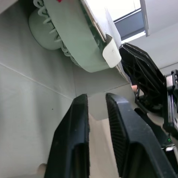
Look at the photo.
- depth reading for pixel 34,104: 13.1 cm
- the fan at 69,44 depth value: 12.8 cm
- est. distance the fan at 69,44 to pixel 38,124: 7.4 cm
- relative depth pixel 164,124 wrt pixel 12,67: 2.6 cm
- real distance pixel 46,117 to pixel 34,104: 1.8 cm
- estimated depth of pixel 62,47: 14.6 cm
- lens-to-pixel 54,63 distance: 18.8 cm
